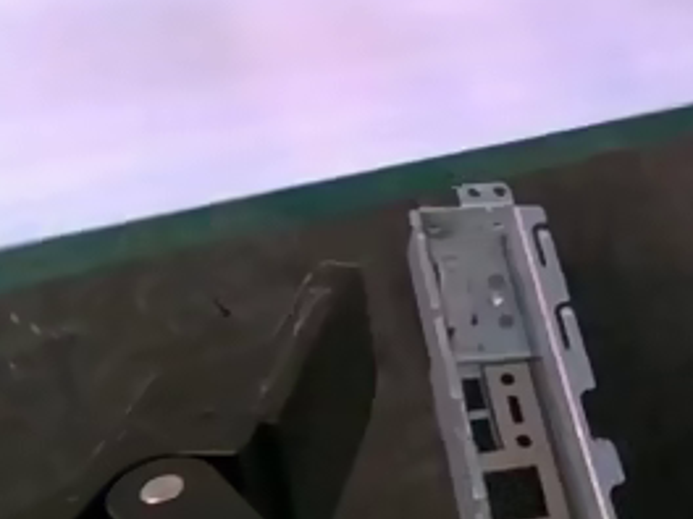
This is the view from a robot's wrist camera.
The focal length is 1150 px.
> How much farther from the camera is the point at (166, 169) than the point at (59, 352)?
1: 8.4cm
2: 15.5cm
2
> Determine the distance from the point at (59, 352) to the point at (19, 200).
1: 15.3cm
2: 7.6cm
1
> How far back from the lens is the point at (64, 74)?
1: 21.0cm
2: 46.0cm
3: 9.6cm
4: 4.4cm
2
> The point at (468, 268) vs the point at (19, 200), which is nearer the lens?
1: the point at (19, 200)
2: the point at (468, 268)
2
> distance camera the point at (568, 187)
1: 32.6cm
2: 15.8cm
1
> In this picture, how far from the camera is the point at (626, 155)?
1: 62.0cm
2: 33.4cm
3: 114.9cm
2
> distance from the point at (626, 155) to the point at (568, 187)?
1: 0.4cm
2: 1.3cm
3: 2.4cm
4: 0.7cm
3
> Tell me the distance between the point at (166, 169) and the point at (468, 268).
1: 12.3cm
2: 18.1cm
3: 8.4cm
2
